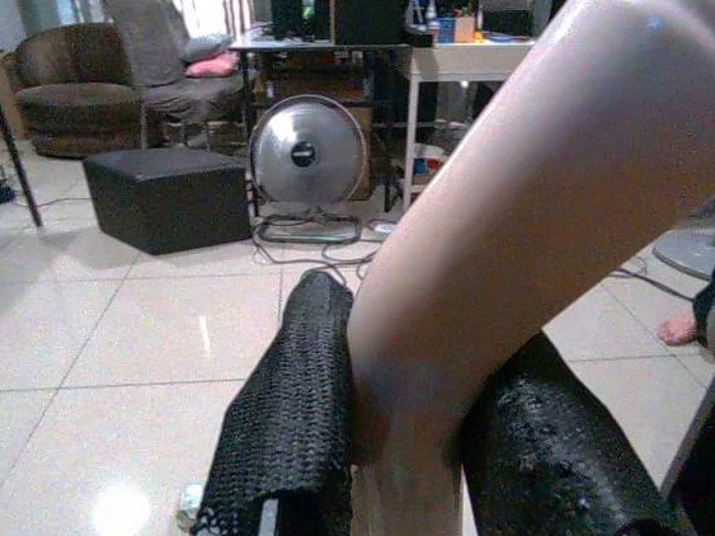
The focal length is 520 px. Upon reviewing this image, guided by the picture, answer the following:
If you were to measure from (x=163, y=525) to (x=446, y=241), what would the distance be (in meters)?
1.019

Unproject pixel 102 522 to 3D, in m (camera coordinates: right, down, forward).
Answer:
(-0.452, 0.450, 0.907)

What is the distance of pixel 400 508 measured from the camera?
0.268 feet

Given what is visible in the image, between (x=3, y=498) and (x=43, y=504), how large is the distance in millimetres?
84

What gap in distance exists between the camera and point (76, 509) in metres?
0.926

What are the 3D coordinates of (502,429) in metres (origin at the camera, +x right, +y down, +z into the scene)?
(0.018, 0.020, 0.064)

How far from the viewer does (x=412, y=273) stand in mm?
65

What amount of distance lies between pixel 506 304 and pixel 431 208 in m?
0.015

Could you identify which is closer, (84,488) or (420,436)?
(420,436)

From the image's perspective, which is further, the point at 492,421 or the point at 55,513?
the point at 55,513

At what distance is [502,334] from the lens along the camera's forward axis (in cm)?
6.5

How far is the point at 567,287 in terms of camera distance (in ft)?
0.208

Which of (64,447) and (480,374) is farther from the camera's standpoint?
(64,447)

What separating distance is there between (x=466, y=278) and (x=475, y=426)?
0.077ft

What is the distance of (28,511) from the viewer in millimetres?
926

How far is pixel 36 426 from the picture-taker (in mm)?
1096

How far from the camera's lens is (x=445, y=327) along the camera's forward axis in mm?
64

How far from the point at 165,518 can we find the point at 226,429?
3.293ft

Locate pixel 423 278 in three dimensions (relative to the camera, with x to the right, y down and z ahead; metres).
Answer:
(0.008, 0.001, 0.063)

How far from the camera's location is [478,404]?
72 mm
